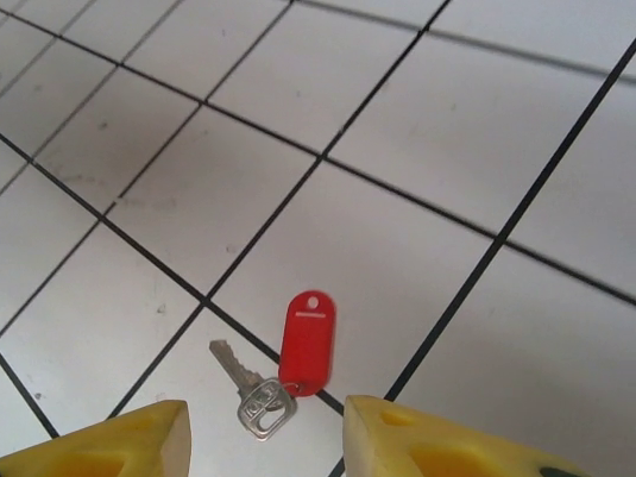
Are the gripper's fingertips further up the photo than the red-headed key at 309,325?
No.
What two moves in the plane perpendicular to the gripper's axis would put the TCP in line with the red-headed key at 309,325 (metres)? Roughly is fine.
Right 0.02 m / down 0.05 m.
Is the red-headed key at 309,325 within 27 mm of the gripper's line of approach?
No.
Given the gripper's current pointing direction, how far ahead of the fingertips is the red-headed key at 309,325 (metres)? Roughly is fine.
Roughly 0.11 m.
